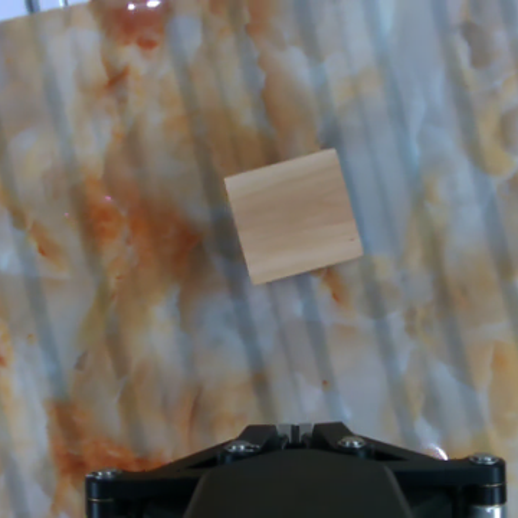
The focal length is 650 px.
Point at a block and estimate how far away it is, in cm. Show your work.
Pixel: (289, 196)
Edges: (237, 232), (348, 202)
Span in the image = sqrt((348 - 237)**2 + (232 - 202)**2) = 115 px
Real span ~ 6.0 cm
Distance = focal length * real span / span in the image = 650 * 6.0 / 115 = 33.9 cm
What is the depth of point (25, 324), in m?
0.40
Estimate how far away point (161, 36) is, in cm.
39.8
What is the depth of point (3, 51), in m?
0.40
